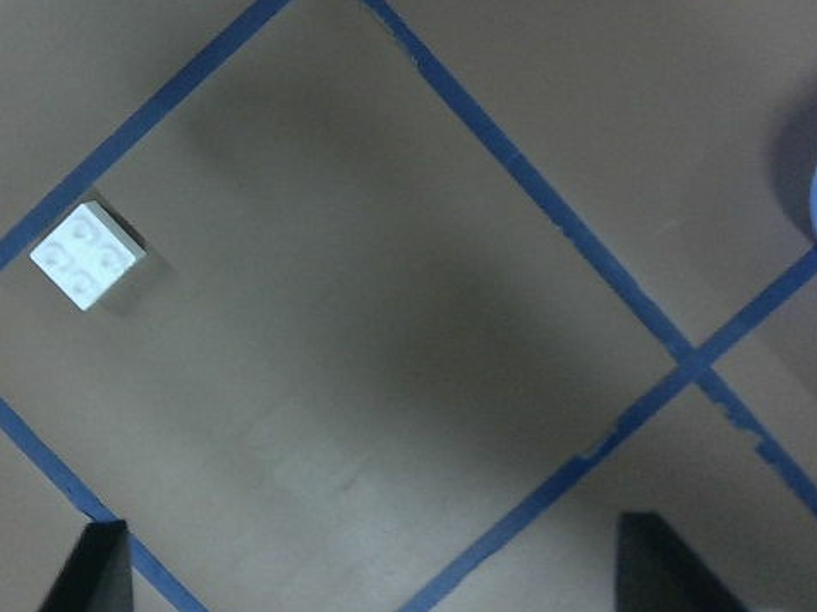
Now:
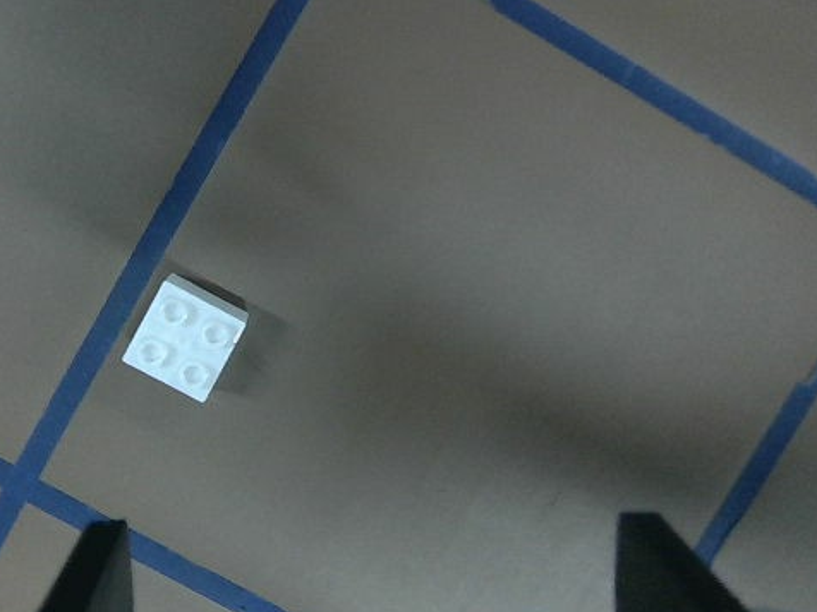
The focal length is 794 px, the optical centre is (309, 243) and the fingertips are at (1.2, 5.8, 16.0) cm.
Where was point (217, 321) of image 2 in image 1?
[113, 249]
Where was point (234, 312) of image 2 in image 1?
[130, 246]
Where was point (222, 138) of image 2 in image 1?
[165, 108]
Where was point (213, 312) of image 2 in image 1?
[113, 241]
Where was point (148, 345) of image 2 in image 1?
[53, 250]
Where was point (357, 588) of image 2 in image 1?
[166, 505]
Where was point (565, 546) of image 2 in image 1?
[346, 526]
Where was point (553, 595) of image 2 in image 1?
[324, 563]
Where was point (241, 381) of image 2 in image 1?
[121, 305]
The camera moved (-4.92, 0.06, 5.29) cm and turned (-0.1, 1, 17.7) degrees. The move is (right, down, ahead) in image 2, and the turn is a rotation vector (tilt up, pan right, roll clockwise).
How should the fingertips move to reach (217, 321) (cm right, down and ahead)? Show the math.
Same point in image 1: (113, 249)
Lens distortion: small
Corrected for the turn = (113, 249) rotated by (0.1, -1, -17.7) degrees = (109, 309)
Shift in x = 109 - 217 = -108 px
Pixels from centre = 109 - 309 = -200 px
Depth = (focal length × move right - pixels from centre × move ahead) / shift = (794 × (-4.92) - (-200) × 5.29) / (-108) = (-3906.48 - (-1058)) / (-108) = -2848.48 / (-108) = 26.4 cm
Right of the camera = (x - centre x) × depth / focal length = (217 - 309) × 26.4 / 794 = -3.1 cm
Down from the camera = (y - centre y) × depth / focal length = (321 - 243) × 26.4 / 794 = 2.6 cm
From the fingertips = (right, down, depth) - fingertips = (-3.1, 2.6, 26.4) - (1.2, 5.8, 16.0) = (-4.3, -3.2, 10.4) cm
Is that point where the fingertips would close? no
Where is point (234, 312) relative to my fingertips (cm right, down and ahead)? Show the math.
Same point in image 1: (130, 246)
Lens distortion: small
Corrected for the turn = (130, 246) rotated by (0.1, -1, -17.7) degrees = (125, 301)
Shift in x = 125 - 234 = -109 px
Pixels from centre = 125 - 309 = -184 px
Depth = (focal length × move right - pixels from centre × move ahead) / shift = (794 × (-4.92) - (-184) × 5.29) / (-109) = (-3906.48 - (-973.36)) / (-109) = -2933.12 / (-109) = 26.9 cm
Right of the camera = (x - centre x) × depth / focal length = (234 - 309) × 26.9 / 794 = -2.5 cm
Down from the camera = (y - centre y) × depth / focal length = (312 - 243) × 26.9 / 794 = 2.3 cm
From the fingertips = (right, down, depth) - fingertips = (-2.5, 2.3, 26.9) - (1.2, 5.8, 16.0) = (-3.7, -3.5, 10.9) cm
Is that point where the fingertips would close? no
